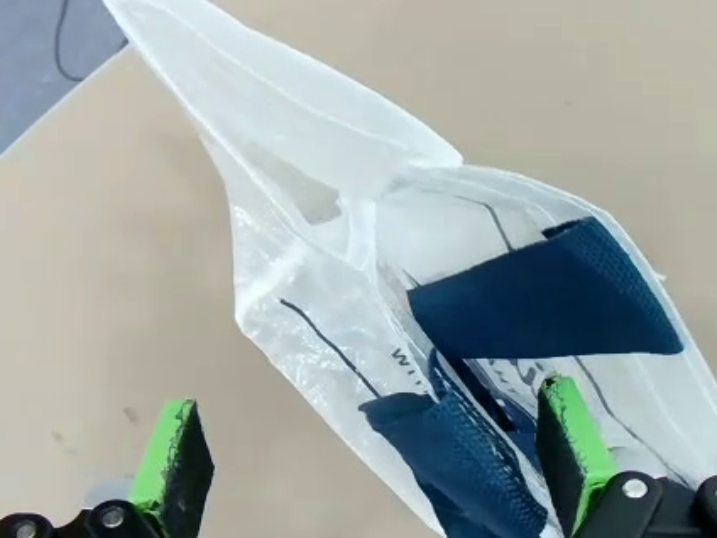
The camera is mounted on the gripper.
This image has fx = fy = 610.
- How far is the point at (328, 34) located from the point at (372, 510), in m? Use a full sentence.
- The straight-line distance between the point at (328, 34) and the point at (372, 510) is 0.303 metres.
- Work out how far the point at (34, 134) is from the camera's viewpoint. (in m) Use a full sentence.
- Relative to the camera, the point at (34, 134) sits at a depth of 0.353 metres.
- How far off is the point at (36, 527) from whoever took this picture, in m? Use a full sentence.
- From the viewpoint of this photo, the point at (36, 527) is 0.091 metres away.
- Quick one: the point at (606, 156) or the point at (54, 61), which is farther out from the camera? Use a full sentence.
- Comparing how far the point at (54, 61) and the point at (606, 156) are from the camera, the farther is the point at (54, 61).
- What is the distance between the camera and the point at (372, 510), in m? Use a full sentence.
- Measured from the camera, the point at (372, 510) is 0.380 metres away.
- Find the distance between the point at (105, 291) and the camera. (in m) Use a full sentence.
- The z-distance from the camera to the point at (105, 291) is 0.362 metres.
- What is the depth value of the point at (328, 34), in m? Use a full sentence.
- The point at (328, 34) sits 0.358 metres from the camera.
- How far is the point at (54, 61) located from the point at (34, 134), in m? Use a full sentence.
- The point at (54, 61) and the point at (34, 134) are 0.996 metres apart.
